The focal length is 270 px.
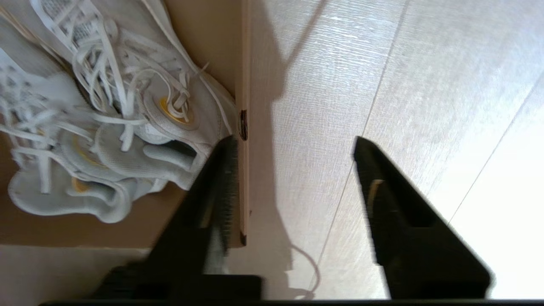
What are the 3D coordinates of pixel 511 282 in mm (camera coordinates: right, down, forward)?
(467, 252, 530)

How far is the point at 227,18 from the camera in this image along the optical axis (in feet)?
0.93

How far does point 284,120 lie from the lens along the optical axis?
0.35 meters

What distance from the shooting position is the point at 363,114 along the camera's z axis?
1.157 feet

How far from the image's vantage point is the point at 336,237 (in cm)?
46.2

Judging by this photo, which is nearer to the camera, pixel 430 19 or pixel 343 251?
pixel 430 19

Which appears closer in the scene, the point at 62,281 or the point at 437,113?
the point at 437,113

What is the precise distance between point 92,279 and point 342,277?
0.47m

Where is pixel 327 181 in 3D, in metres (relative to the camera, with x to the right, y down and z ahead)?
(0.081, 0.041, 0.403)

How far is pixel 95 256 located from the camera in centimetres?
47.3

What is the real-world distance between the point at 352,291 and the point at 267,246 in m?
0.21

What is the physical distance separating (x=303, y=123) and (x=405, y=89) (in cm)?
13.3

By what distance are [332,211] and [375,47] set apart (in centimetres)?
24.6

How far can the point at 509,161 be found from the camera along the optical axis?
15.38 inches

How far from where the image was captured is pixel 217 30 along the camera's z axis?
0.941 feet

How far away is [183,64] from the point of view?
28.4 centimetres

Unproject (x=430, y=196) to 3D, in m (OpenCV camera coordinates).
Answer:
(0.243, 0.065, 0.419)

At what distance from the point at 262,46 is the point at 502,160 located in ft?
1.24

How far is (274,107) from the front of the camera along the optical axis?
1.140 ft

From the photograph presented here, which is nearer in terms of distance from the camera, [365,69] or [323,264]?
[365,69]
